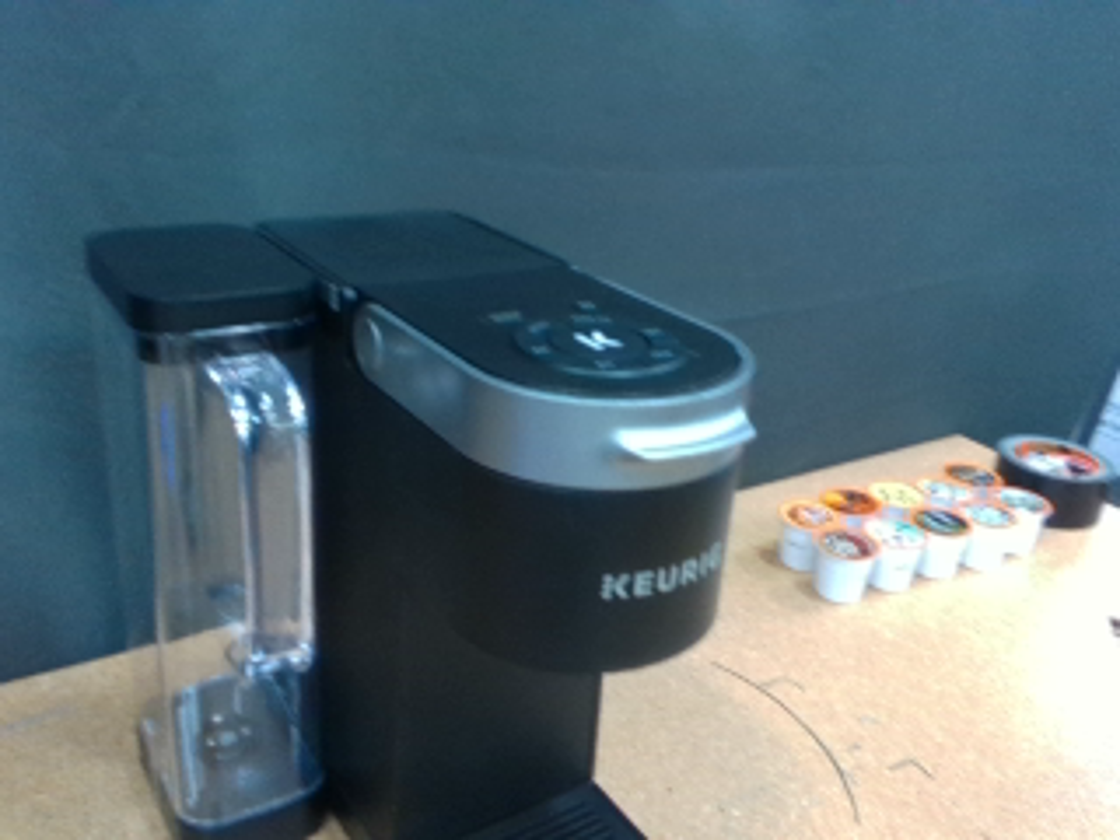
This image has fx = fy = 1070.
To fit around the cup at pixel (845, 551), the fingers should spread 0.04 m.
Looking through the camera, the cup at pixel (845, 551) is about 0.81 m away.
